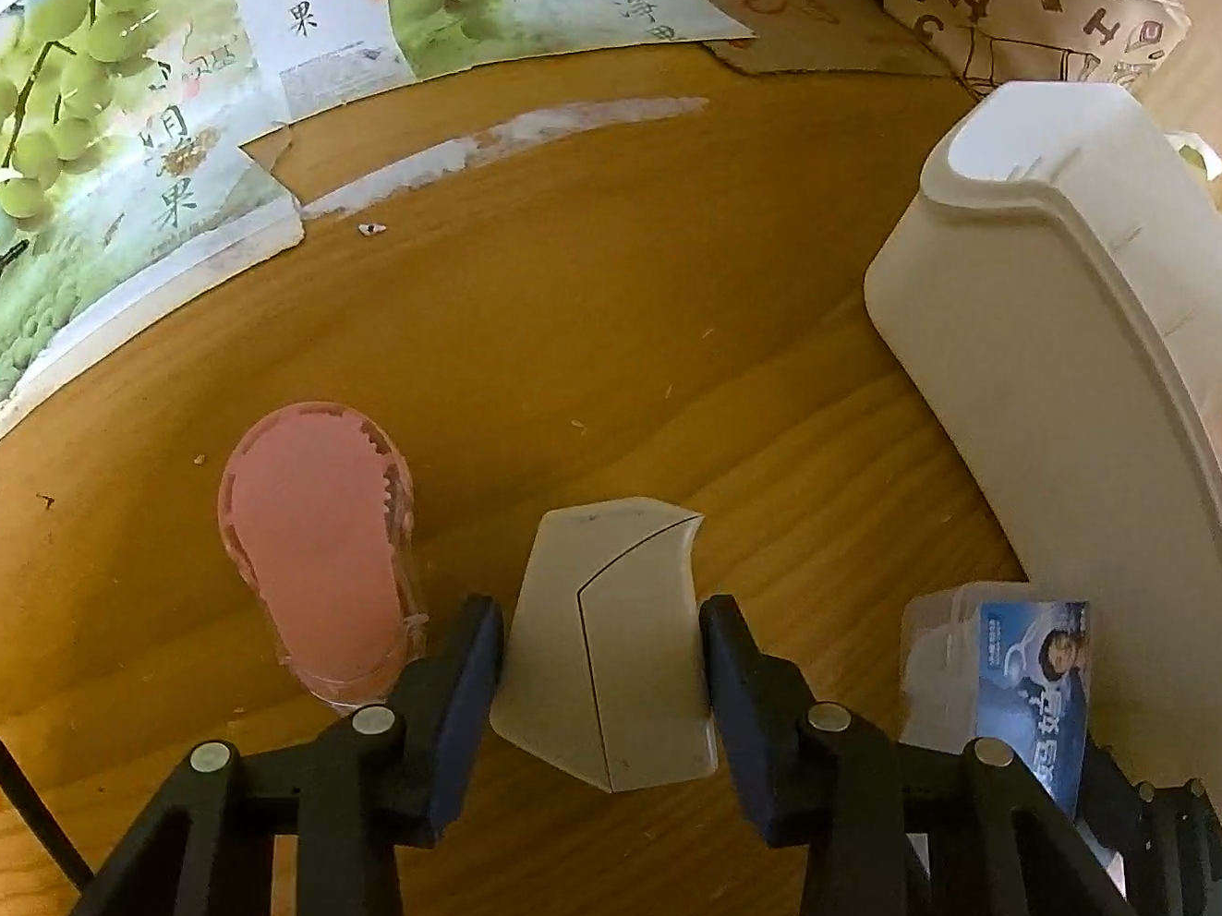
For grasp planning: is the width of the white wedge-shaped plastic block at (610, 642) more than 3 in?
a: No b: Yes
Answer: a
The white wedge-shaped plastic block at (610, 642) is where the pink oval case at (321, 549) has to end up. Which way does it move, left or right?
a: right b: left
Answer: a
